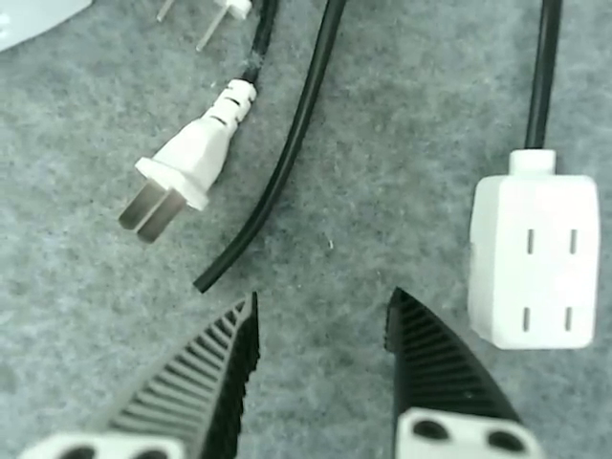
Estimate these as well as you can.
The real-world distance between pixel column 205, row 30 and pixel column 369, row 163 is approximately 55 mm.
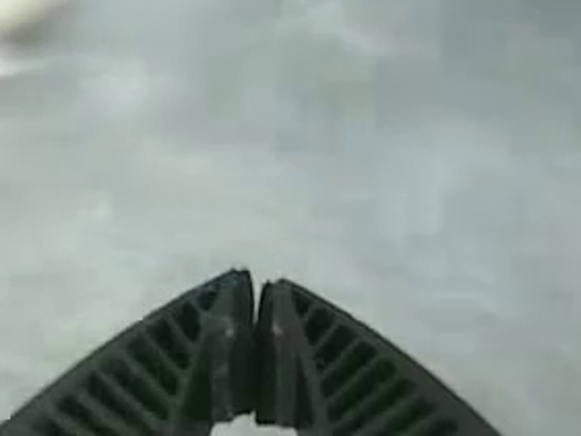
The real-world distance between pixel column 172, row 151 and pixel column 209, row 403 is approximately 82 mm.
